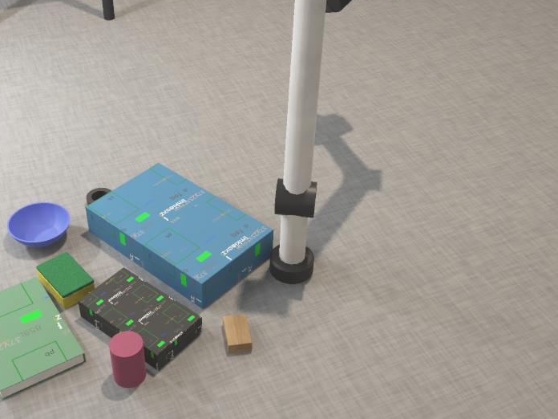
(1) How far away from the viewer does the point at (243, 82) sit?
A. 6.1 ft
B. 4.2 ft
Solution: A
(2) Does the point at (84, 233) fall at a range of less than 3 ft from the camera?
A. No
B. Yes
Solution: A
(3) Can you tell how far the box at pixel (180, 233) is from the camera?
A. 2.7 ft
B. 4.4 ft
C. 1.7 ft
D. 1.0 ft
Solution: B
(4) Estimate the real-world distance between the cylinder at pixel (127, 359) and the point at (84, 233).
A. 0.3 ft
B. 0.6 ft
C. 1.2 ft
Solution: C
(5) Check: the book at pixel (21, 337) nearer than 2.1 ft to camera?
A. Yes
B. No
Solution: B
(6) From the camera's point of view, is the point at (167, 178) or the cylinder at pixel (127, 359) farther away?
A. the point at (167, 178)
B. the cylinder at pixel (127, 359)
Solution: A
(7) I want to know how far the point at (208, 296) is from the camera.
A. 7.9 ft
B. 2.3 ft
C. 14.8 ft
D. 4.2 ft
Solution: D
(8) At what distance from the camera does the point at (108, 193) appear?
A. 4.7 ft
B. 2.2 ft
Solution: A
